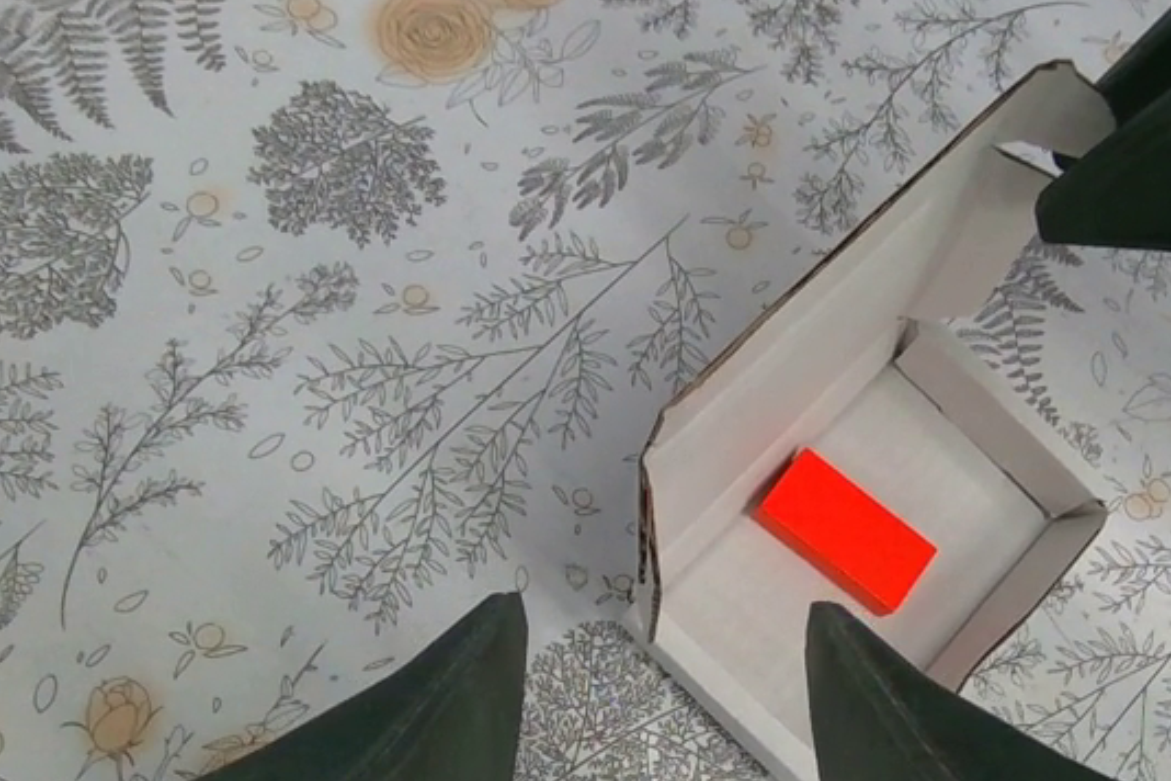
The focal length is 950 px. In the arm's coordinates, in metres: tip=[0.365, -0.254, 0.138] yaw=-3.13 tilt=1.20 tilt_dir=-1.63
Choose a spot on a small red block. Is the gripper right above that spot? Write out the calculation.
Small red block: at (819, 510)
Spot straight below the gripper: (604, 701)
Gap right in the image ≈ 0.061 m
Gap up in the image ≈ 0.054 m
Image right, in the arm's axes = (cos(yaw), sin(yaw)) = (cos(-3.13), sin(-3.13)) = (-1.000, -0.012)
Image up, in the arm's axes = (-sin(yaw), cos(yaw)) = (0.012, -1.000)
Move = gap right · image right + gap up · image up = 0.061 · (-1.000, -0.012) + 0.054 · (0.012, -1.000) = (-0.060, -0.055) m
New position = tip + move = (0.365, -0.254) + (-0.060, -0.055) = (0.305, -0.309) m
Distance to move = √((-0.060)² + (-0.055)²) = 0.081 m
Lined up (within 0.02 m)? 0.081 ≥ 0.02, so no
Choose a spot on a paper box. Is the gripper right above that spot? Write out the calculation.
Paper box: at (895, 433)
Spot straight below the gripper: (604, 701)
Gap right in the image ≈ 0.091 m
Gap up in the image ≈ 0.086 m
Image right, in the arm's axes = (cos(yaw), sin(yaw)) = (cos(-3.13), sin(-3.13)) = (-1.000, -0.012)
Image up, in the arm's axes = (-sin(yaw), cos(yaw)) = (0.012, -1.000)
Move = gap right · image right + gap up · image up = 0.091 · (-1.000, -0.012) + 0.086 · (0.012, -1.000) = (-0.090, -0.087) m
New position = tip + move = (0.365, -0.254) + (-0.090, -0.087) = (0.275, -0.341) m
Distance to move = √((-0.090)² + (-0.087)²) = 0.125 m
Lined up (within 0.02 m)? 0.125 ≥ 0.02, so no
